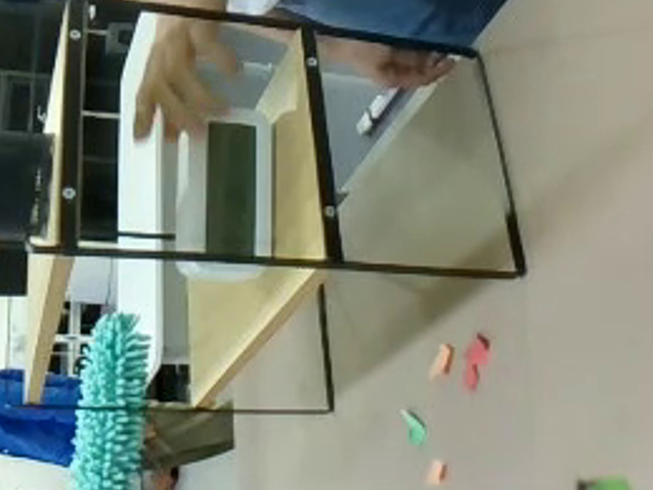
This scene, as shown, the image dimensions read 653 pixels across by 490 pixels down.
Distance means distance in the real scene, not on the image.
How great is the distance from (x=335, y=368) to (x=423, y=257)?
23.7cm

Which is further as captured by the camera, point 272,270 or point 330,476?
point 330,476

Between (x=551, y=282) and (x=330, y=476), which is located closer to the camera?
(x=551, y=282)

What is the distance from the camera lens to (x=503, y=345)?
2.227 feet

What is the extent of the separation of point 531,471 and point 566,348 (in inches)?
3.86

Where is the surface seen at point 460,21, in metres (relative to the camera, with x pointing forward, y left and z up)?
(0.881, -0.136, 0.224)

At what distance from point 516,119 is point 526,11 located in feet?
0.28

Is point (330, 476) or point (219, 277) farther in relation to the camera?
point (330, 476)

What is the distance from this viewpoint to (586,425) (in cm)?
57.6

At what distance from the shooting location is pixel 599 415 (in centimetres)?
56.3

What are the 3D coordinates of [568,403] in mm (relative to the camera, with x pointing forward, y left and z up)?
(595, -166, -107)

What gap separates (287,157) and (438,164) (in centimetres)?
17.8

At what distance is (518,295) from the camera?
0.67 m

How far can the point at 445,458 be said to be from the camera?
752mm

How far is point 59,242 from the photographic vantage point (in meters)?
0.57

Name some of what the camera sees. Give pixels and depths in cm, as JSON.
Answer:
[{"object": "shelf", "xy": [292, 224], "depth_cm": 66.0}]

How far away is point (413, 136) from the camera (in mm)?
851

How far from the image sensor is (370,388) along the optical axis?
0.90 m
